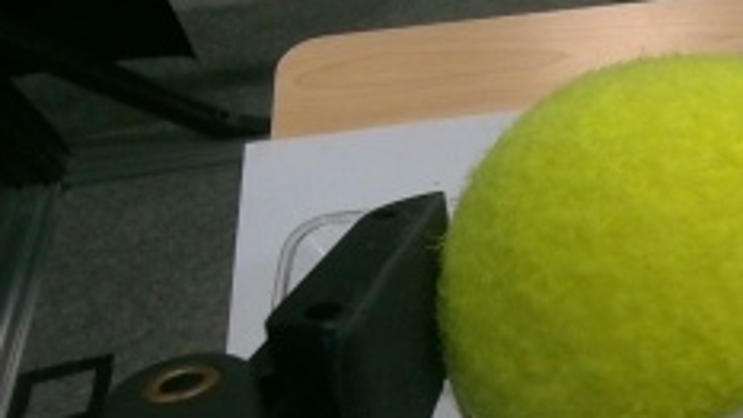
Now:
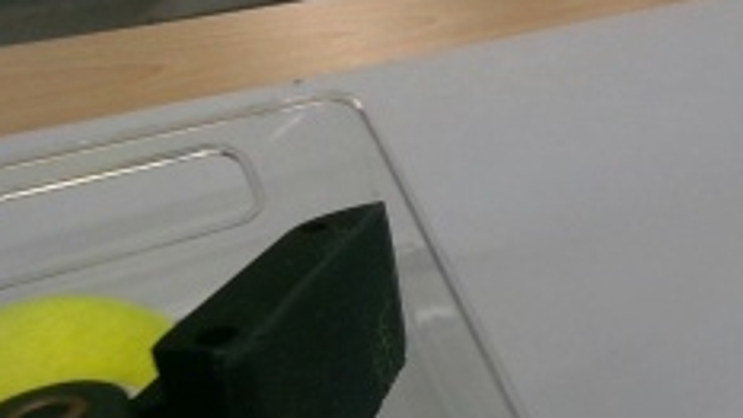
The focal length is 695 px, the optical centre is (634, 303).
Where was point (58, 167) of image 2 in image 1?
hidden
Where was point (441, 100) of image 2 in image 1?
out of view
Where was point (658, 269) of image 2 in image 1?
out of view
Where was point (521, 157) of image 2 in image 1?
out of view
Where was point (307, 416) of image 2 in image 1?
on the gripper
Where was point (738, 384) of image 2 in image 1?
out of view
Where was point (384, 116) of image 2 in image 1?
out of view
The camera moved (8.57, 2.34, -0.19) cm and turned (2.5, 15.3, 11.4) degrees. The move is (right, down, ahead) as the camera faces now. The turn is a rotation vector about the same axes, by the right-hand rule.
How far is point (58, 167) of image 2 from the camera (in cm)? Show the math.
Match in image 1: hidden, so can't triangulate
Estimated depth ≈ 18.4 cm
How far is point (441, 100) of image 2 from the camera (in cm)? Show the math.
Match in image 1: out of view, so can't triangulate
Estimated depth ≈ 33.2 cm
